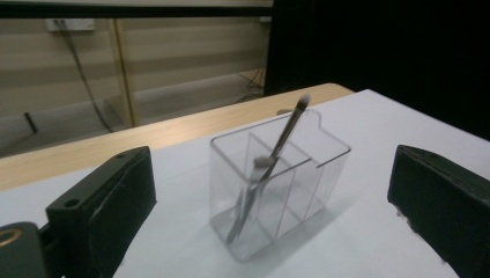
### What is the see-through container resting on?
A white surface

### What's the z-distance of the object near (272, 166) from the camera? Report lengths in inches. A rough figure will do.
Approximately 8 in

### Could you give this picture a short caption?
Clear organizer on a white tabletop

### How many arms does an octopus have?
An octopus has eight arms.

### Give me the width of the organizer near (277, 185), please. Report lengths in inches. A rough figure will do.
Approximately 6 in

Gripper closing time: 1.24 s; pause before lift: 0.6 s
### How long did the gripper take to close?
The gripper took 1.24 s to close.

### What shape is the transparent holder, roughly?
Rectangular, like an open box

